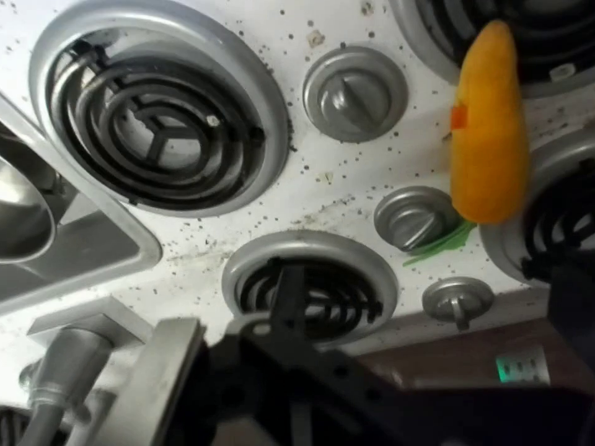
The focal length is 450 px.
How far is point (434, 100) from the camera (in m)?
0.24
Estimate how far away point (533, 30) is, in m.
0.20
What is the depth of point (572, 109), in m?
0.23
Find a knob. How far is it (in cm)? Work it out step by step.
Location: (355, 82)
Endpoints: (304, 91), (407, 97)
Size in the image = √((407 - 304)² + (97 - 91)²) = 103 px
Physical size ≈ 5.3 cm
Distance = focal length · physical size / size in the image = 450 · 5.3 / 103 = 23.2 cm
